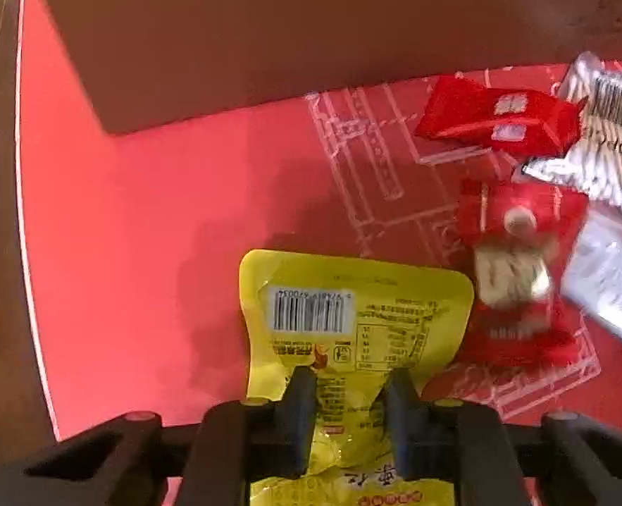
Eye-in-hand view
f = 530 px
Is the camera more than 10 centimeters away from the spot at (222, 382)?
Yes.
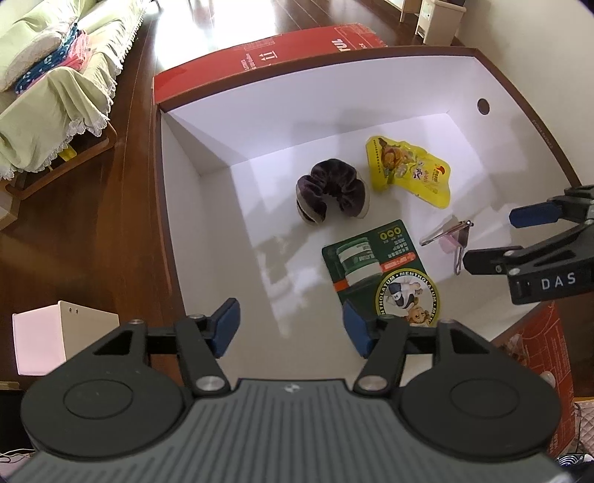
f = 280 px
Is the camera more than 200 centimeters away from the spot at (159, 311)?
No.
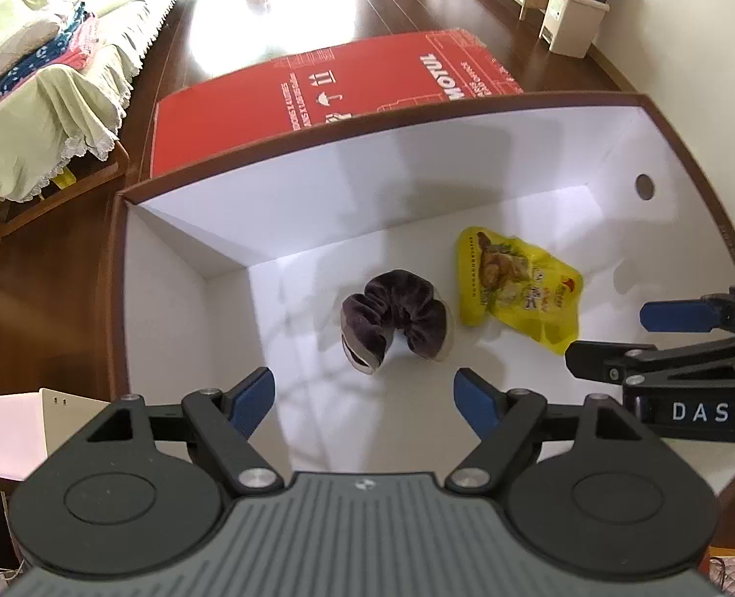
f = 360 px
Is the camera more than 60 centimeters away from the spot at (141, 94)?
Yes.
